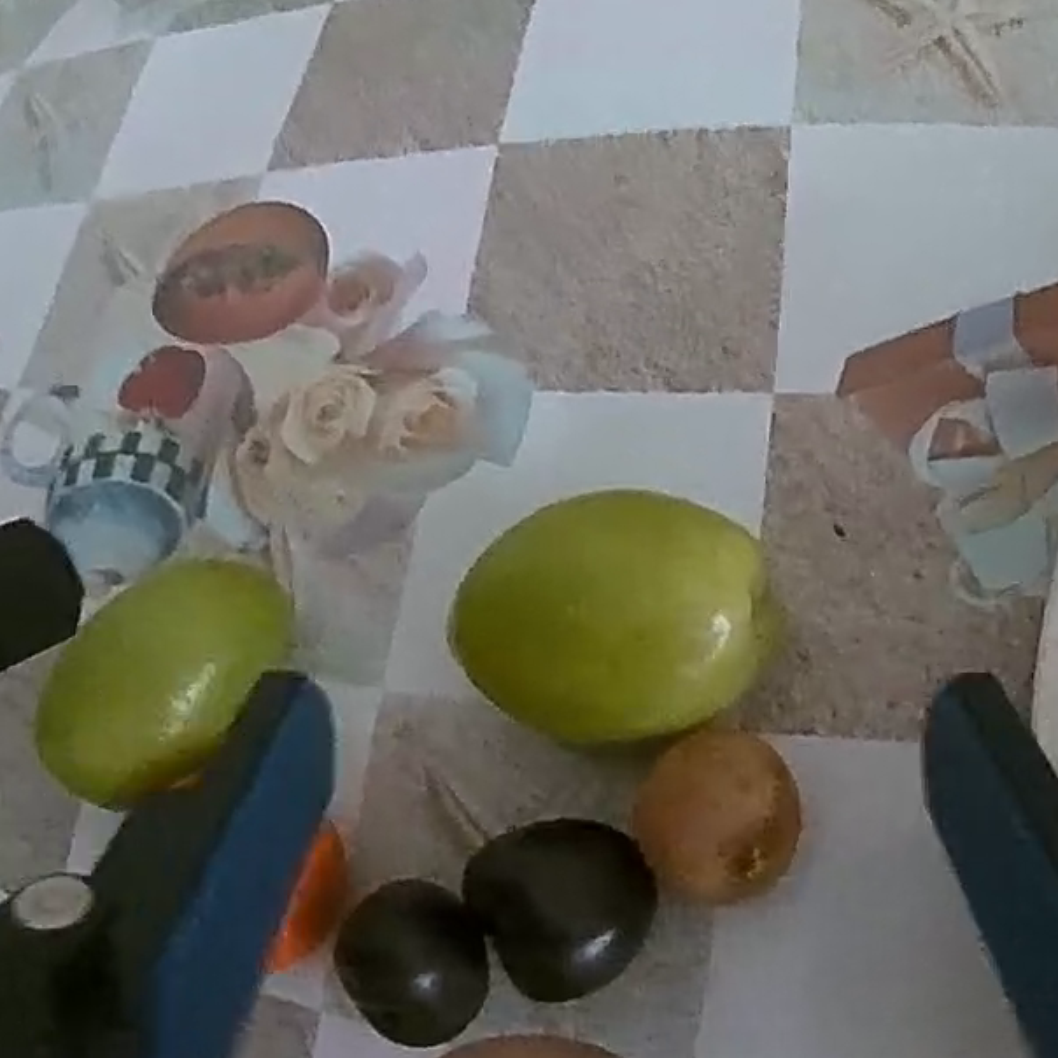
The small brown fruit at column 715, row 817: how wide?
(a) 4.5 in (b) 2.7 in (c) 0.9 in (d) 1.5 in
c
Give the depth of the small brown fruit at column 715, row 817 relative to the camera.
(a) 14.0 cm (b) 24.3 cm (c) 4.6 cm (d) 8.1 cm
a
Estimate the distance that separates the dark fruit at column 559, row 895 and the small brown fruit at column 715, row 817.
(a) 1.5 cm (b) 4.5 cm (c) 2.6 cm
c
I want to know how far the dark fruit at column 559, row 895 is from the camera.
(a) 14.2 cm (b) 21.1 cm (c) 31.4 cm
a
